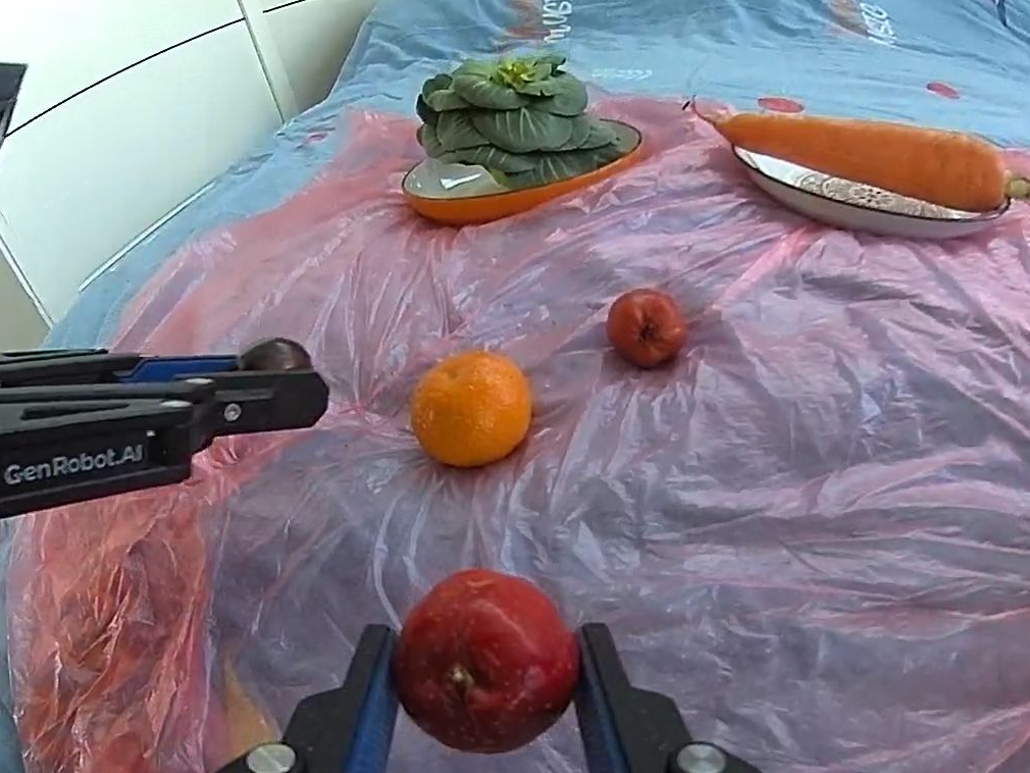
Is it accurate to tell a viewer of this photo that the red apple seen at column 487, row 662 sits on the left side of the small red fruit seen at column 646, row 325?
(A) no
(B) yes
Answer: B
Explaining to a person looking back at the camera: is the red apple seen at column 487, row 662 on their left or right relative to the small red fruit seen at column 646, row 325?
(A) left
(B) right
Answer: B
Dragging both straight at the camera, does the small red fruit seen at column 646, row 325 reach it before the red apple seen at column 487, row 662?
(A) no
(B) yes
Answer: A
